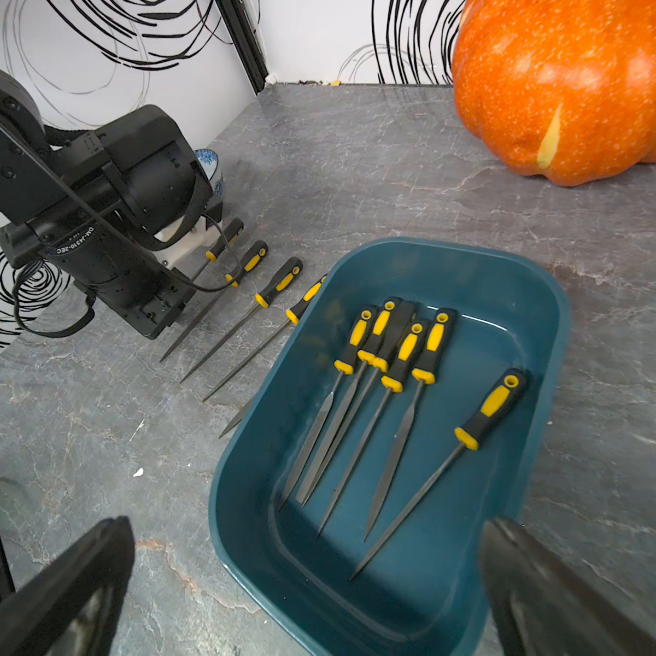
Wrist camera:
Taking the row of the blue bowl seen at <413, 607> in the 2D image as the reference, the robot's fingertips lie above it.
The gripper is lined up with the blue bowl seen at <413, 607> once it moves 6 centimetres right and 15 centimetres down.
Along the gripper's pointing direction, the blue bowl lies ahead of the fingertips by 6 centimetres.
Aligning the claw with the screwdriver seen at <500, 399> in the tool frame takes 13 centimetres right and 6 centimetres down.
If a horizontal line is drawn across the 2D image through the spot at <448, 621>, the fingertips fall above it.
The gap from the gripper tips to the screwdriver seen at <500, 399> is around 20 centimetres.
